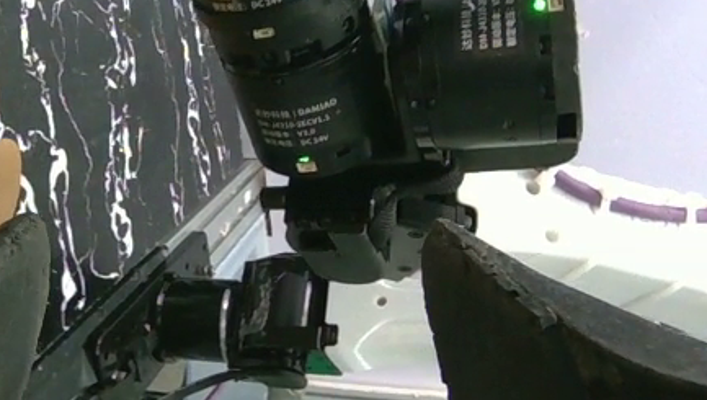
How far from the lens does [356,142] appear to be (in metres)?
0.260

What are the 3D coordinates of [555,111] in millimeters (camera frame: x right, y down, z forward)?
(66, -30, 246)

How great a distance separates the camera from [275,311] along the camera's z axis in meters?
0.491

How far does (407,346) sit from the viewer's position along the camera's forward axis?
0.484 meters

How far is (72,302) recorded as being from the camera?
0.425 meters

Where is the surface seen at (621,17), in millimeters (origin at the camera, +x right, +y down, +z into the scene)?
(245, -171, 687)

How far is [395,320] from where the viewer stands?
479 millimetres

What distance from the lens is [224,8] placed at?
0.725 feet

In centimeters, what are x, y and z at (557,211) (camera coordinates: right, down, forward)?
(8.9, 0.4, 33.1)

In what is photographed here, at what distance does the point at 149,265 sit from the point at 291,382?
14.2 cm

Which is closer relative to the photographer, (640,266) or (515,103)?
(515,103)

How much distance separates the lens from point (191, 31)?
61.3 centimetres

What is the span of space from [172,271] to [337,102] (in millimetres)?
352

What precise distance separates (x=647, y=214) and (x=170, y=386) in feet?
1.253

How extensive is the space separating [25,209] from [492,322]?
0.335m

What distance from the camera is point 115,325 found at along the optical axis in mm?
467

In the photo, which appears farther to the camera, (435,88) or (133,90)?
(133,90)

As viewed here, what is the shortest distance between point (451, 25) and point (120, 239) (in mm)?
324

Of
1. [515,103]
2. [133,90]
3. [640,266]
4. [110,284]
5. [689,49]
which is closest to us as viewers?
[515,103]

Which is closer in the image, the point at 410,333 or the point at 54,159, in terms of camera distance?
the point at 54,159

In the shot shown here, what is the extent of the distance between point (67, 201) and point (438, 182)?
0.250 m

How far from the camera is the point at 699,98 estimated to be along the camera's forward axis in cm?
70.4

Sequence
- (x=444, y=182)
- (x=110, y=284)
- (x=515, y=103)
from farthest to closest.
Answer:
(x=110, y=284) > (x=444, y=182) > (x=515, y=103)
